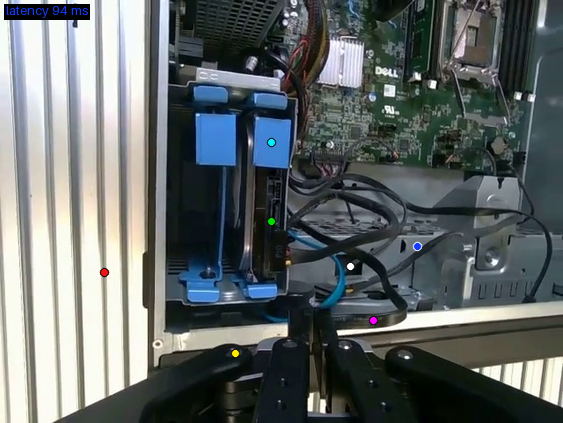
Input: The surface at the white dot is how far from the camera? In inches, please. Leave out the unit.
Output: 10.5
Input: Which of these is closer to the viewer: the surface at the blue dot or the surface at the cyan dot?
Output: surface at the cyan dot
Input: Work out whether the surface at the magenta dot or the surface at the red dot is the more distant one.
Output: surface at the red dot
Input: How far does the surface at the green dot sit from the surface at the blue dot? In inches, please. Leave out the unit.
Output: 5.8
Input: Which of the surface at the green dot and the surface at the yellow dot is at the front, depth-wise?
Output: surface at the yellow dot
